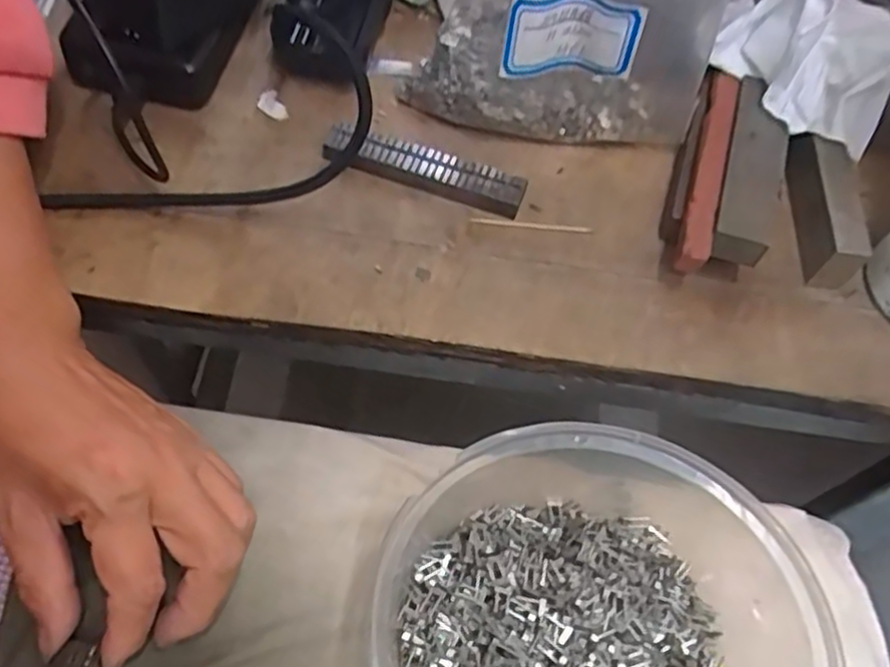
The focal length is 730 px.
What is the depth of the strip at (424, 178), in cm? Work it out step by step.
Edge pixels: (326, 137), (522, 202)
Physical span ≈ 9.9 cm
Span in pixels = √((522 − 326)² + (202 − 137)²) = 206 px
Distance = focal length × physical span ÷ span in pixels = 730 × 9.9 ÷ 206 = 35.1 cm
